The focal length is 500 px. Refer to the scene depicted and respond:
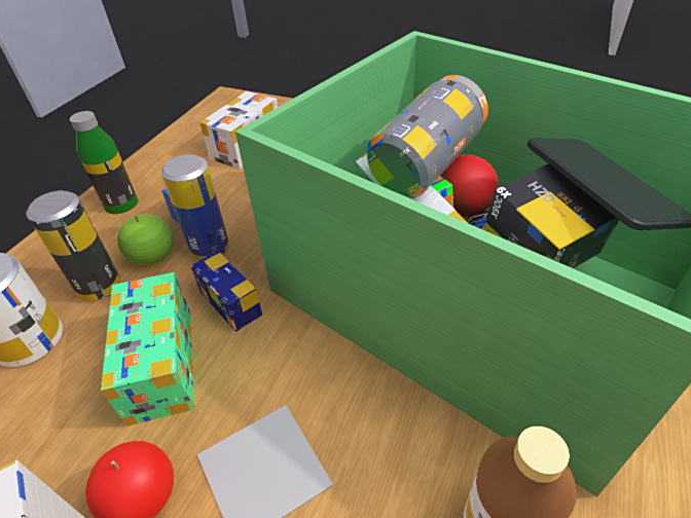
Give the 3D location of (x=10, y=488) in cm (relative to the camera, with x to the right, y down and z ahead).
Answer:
(-18.6, 12.8, 27.8)

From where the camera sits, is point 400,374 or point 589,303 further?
point 400,374

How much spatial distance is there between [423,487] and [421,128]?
0.330 meters

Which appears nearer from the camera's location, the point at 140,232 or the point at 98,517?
the point at 98,517

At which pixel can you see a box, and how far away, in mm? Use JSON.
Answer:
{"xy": [227, 290], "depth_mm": 551}

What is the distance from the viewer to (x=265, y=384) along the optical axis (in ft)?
1.702

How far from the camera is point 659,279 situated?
23.14 inches

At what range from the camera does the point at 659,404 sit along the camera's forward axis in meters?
0.322

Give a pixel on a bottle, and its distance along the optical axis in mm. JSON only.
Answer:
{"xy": [523, 478], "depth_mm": 308}

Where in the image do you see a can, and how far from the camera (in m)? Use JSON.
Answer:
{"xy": [0, 308], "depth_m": 0.493}

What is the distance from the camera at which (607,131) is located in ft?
1.736

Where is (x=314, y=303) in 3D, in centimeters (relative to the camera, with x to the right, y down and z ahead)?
(-3.5, 5.0, 55.9)

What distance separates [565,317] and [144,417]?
0.397 metres

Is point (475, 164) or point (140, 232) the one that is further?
point (140, 232)

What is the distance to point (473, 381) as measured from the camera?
1.459ft

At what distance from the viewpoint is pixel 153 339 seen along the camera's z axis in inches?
18.97

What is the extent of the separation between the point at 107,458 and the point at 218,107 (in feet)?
2.376

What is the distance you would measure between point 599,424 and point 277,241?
1.119ft

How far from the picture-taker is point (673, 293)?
578 mm

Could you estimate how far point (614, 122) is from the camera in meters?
0.520
